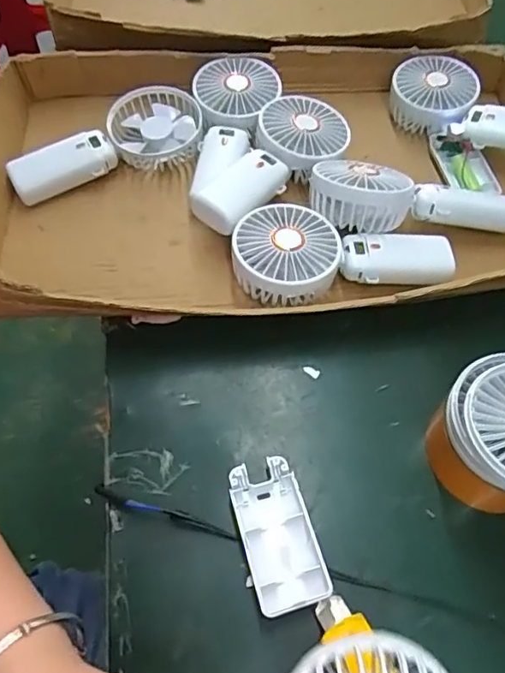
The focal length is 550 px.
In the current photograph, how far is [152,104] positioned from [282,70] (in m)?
0.145

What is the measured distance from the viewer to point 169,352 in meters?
0.448

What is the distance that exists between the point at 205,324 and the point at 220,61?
0.285 meters

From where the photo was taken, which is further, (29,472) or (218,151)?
(29,472)

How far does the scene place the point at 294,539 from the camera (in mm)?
363

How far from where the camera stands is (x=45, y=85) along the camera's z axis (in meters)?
0.567

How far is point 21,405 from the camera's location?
125.7 cm

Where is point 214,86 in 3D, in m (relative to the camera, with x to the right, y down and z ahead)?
(-0.037, -0.250, 0.552)

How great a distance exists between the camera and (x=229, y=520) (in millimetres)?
372

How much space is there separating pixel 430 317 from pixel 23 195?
37.6 centimetres

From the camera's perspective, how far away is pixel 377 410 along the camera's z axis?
414mm

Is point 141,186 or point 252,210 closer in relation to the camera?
point 252,210

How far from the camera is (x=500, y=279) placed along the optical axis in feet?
1.401

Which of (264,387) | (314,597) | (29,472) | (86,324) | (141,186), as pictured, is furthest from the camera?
(86,324)

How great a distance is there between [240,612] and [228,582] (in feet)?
0.062

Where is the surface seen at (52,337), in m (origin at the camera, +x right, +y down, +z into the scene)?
(-0.458, 0.002, 1.309)

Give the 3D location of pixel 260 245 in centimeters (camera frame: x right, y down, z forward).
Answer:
(0.7, -7.2, 43.6)

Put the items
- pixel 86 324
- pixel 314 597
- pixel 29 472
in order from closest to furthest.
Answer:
pixel 314 597 → pixel 29 472 → pixel 86 324

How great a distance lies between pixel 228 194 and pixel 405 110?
0.760 feet

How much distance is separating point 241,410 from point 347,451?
0.084 meters

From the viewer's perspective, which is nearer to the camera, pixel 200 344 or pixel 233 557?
pixel 233 557

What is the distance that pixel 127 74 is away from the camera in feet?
1.893

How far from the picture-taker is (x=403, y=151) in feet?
1.921
